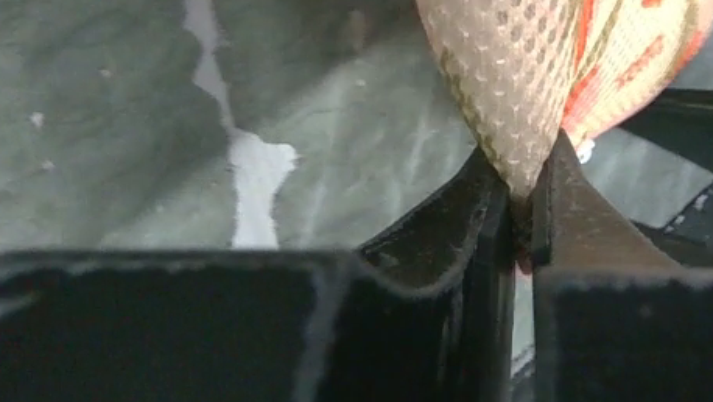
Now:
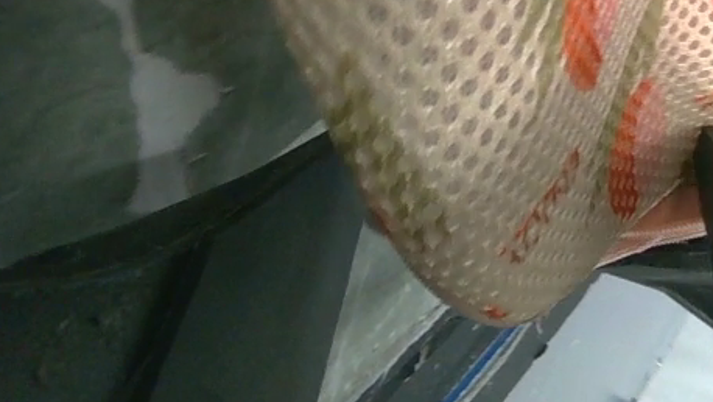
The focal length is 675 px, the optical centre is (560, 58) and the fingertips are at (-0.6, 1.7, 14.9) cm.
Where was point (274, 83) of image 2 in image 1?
[342, 150]
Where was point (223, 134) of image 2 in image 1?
[301, 192]
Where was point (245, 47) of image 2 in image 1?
[315, 122]
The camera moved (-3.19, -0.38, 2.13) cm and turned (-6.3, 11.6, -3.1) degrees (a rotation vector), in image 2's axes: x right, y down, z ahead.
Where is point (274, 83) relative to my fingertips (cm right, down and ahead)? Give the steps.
Match in image 1: (342, 150)
Lens distortion: small
Without the rotation = (342, 150) rotated by (6.3, -11.6, 3.1) degrees = (178, 63)
Parallax in x = 178 - 274 = -96 px
Pixels from centre = 178 - 560 = -382 px
Depth = (focal length × move right - pixels from centre × move ahead) / parallax = (675 × (-3.19) - (-382) × 2.13) / (-96) = (-2153.25 - (-813.66)) / (-96) = -1339.59 / (-96) = 14.0 cm
Right of the camera = (x - centre x) × depth / focal length = (274 - 560) × 14.0 / 675 = -5.9 cm
Down from the camera = (y - centre y) × depth / focal length = (83 - 58) × 14.0 / 675 = 0.5 cm
Offset = (right, down, depth) - fingertips = (-5.9, 0.5, 14.0) - (-0.6, 1.7, 14.9) = (-5.3, -1.2, -0.9) cm
Would the fingertips close on that exact spot? no
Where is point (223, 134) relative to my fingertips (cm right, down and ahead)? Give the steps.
Match in image 1: (301, 192)
Lens distortion: small
Without the rotation = (301, 192) rotated by (6.3, -11.6, 3.1) degrees = (128, 107)
Parallax in x = 128 - 223 = -95 px
Pixels from centre = 128 - 560 = -432 px
Depth = (focal length × move right - pixels from centre × move ahead) / parallax = (675 × (-3.19) - (-432) × 2.13) / (-95) = (-2153.25 - (-920.16)) / (-95) = -1233.09 / (-95) = 13.0 cm
Right of the camera = (x - centre x) × depth / focal length = (223 - 560) × 13.0 / 675 = -6.5 cm
Down from the camera = (y - centre y) × depth / focal length = (134 - 58) × 13.0 / 675 = 1.5 cm
Offset = (right, down, depth) - fingertips = (-6.5, 1.5, 13.0) - (-0.6, 1.7, 14.9) = (-5.9, -0.2, -1.9) cm
Would the fingertips close on that exact spot? no
